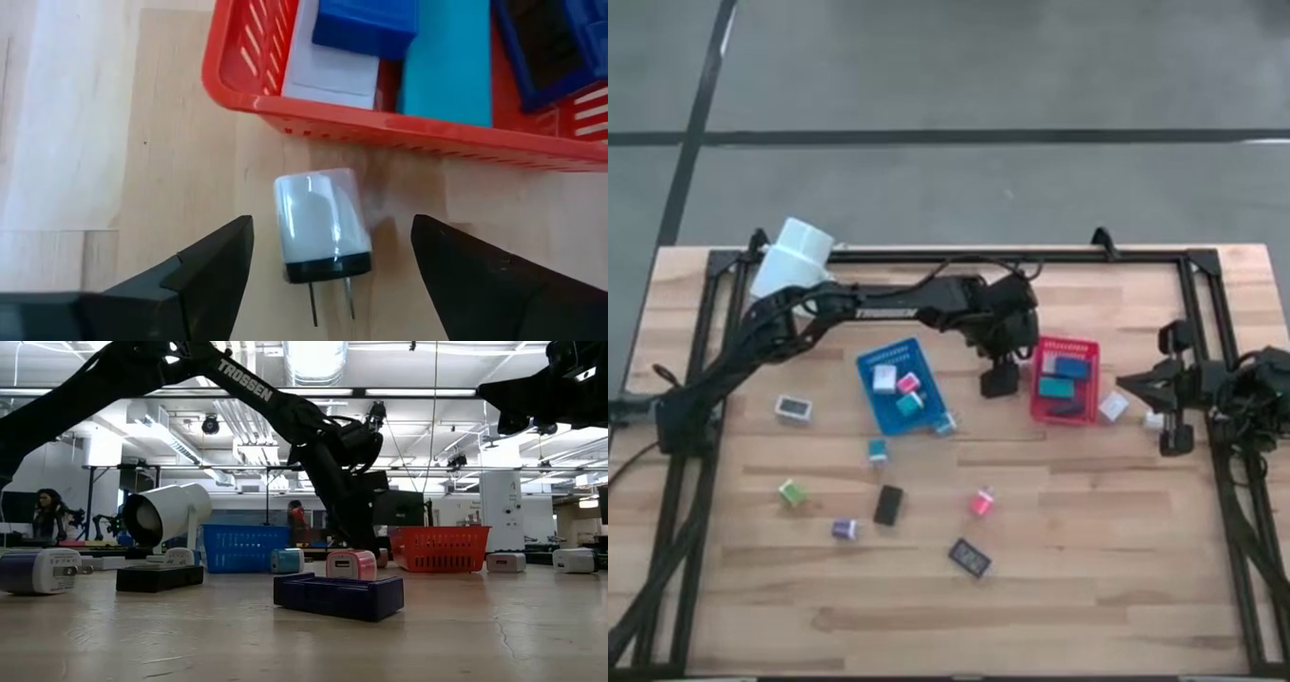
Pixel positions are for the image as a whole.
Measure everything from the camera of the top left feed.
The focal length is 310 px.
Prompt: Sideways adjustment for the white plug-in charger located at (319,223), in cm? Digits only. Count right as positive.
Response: -0.7

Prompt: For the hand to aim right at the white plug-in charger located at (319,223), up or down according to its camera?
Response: up

